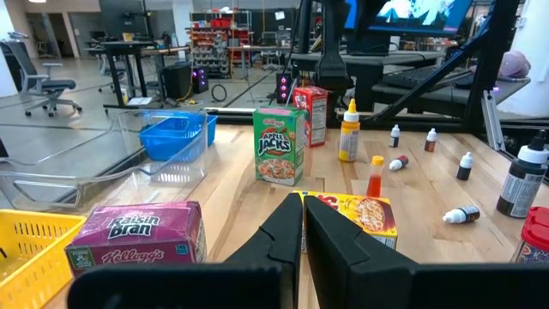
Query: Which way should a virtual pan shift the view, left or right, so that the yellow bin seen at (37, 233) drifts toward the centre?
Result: Left.
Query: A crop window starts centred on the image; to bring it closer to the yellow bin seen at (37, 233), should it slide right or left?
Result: Left.
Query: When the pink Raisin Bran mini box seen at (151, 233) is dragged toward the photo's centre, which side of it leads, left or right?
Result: Right.
